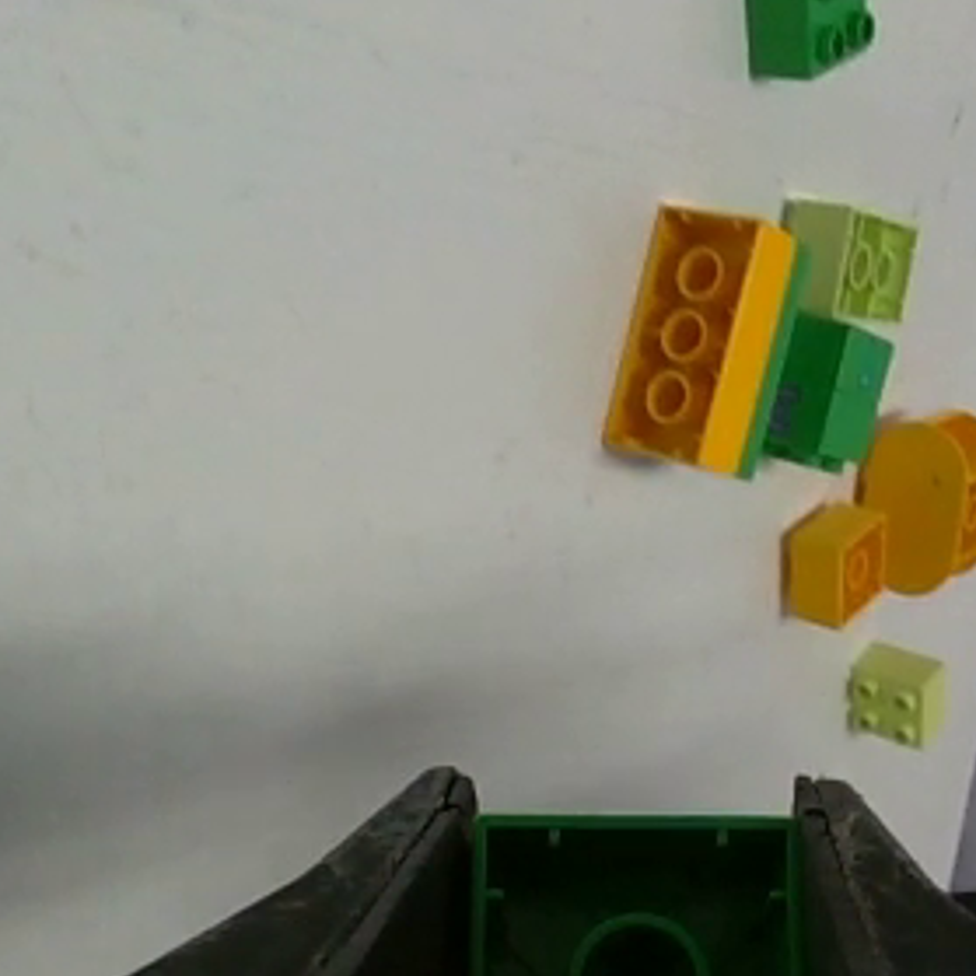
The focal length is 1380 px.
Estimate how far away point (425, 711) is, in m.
0.333
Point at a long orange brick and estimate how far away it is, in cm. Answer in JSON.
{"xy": [697, 337], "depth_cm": 36.1}
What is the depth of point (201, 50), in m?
0.234
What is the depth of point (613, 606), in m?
0.390
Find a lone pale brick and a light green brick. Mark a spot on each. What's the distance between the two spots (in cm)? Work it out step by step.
Lone pale brick: at (897, 697), depth: about 53.5 cm
Light green brick: at (851, 260), depth: about 40.0 cm
Gap across the image: about 13.6 cm
Depth gap = 53.5 - 40.0 = 13.5 cm
Total distance = sqrt(gap across the image^2 + depth gap^2) = sqrt(13.6^2 + 13.5^2) = 19.2 cm
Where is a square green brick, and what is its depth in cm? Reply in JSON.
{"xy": [809, 1], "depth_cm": 35.3}
